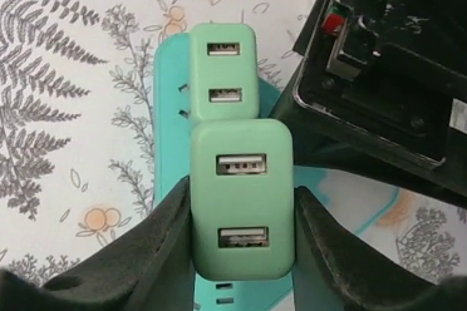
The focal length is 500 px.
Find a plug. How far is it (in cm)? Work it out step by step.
Position in the image: (242, 162)
Edge pixels: (191, 201), (292, 199)
Apparent size = sqrt((292 - 191)^2 + (201 - 199)^2) = 101 px
Physical size ≈ 2.6 cm
Distance from the camera = focal length * physical size / apparent size = 500 * 2.6 / 101 = 12.9 cm
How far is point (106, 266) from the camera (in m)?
0.083
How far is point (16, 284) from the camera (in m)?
0.036
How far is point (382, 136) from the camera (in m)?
0.148
